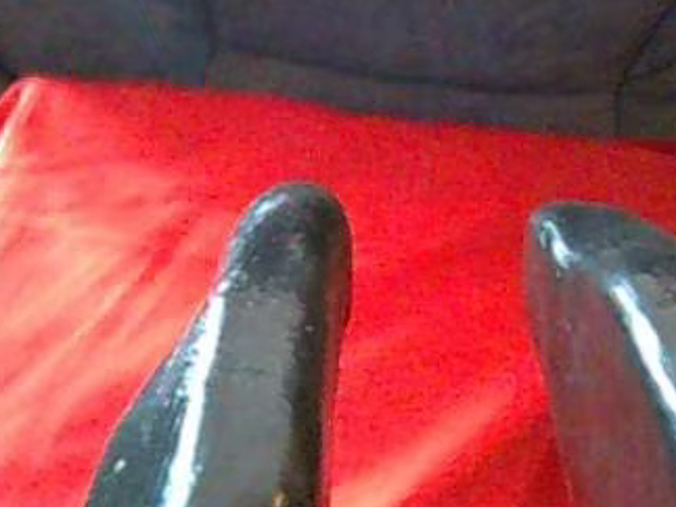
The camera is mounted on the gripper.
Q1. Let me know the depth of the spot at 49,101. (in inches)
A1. 17.1 in

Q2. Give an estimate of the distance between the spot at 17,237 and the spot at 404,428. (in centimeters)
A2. 20.2 cm

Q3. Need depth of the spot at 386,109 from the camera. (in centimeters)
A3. 39.1 cm

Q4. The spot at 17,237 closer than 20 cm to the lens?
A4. no

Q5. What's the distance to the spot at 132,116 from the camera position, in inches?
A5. 16.6 in

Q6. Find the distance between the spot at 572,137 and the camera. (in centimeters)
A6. 36.8 cm

